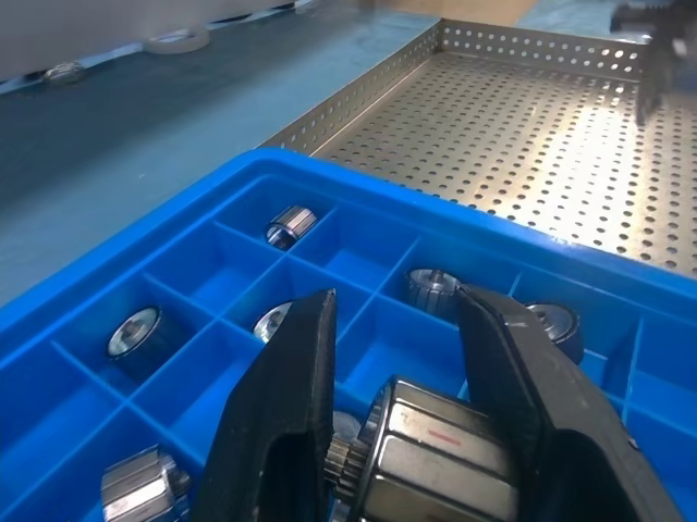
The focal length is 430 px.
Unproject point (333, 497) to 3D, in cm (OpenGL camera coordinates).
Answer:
(-0.2, -3.7, -6.6)

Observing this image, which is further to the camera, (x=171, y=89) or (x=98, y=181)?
(x=171, y=89)

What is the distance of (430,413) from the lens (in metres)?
0.070

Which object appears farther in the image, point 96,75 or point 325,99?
point 96,75

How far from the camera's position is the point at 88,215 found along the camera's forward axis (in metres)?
0.319

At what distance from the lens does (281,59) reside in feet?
1.808

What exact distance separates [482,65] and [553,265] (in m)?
0.412

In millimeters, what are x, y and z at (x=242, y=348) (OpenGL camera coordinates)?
(-50, -42, -205)

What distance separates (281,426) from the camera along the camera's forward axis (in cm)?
5.9

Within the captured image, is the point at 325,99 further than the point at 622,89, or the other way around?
the point at 622,89

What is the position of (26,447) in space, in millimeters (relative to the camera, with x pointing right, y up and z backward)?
(-143, -84, -189)

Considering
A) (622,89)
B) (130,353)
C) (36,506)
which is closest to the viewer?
(36,506)

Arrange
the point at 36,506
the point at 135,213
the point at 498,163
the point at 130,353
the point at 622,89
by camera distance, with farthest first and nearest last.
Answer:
1. the point at 622,89
2. the point at 498,163
3. the point at 135,213
4. the point at 130,353
5. the point at 36,506

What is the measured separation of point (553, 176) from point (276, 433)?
35.2 cm

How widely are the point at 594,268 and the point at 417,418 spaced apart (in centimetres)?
16.8

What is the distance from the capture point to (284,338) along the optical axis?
78 millimetres

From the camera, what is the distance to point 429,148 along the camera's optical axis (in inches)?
15.12

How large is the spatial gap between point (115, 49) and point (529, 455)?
25.51 inches

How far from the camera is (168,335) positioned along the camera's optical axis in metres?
0.214

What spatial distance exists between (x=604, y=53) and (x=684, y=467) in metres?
0.485

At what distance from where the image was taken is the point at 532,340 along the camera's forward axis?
0.074 meters

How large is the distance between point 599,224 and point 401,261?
17.1 cm

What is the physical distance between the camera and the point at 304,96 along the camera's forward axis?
0.467 m
